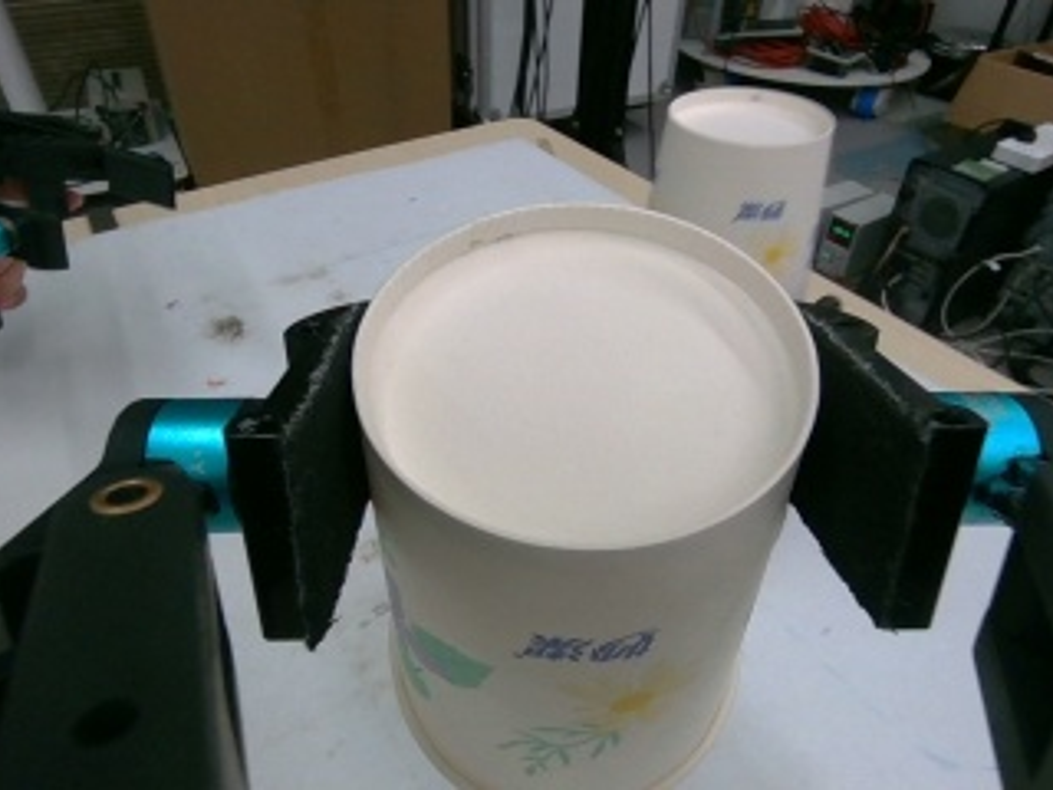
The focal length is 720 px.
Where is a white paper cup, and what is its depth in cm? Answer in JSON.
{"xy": [745, 136], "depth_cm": 22.6}
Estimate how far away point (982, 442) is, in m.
0.071
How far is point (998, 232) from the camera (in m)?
1.442
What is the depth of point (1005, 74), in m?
2.186
